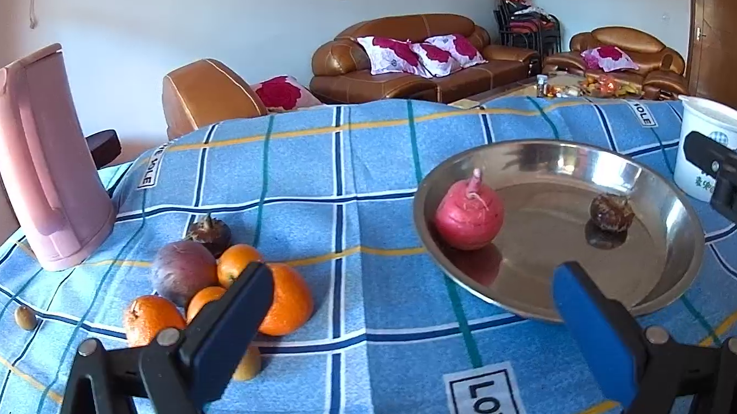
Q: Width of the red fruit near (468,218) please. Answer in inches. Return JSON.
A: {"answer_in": 2.0}
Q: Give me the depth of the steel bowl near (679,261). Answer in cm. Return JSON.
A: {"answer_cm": 17.6}
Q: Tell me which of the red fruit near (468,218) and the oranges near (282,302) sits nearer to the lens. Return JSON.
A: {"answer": "oranges"}
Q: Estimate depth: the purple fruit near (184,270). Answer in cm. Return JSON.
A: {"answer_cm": 17.9}
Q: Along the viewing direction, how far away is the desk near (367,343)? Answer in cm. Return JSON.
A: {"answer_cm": 17.1}
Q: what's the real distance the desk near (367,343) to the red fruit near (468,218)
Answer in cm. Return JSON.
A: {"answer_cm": 10.6}
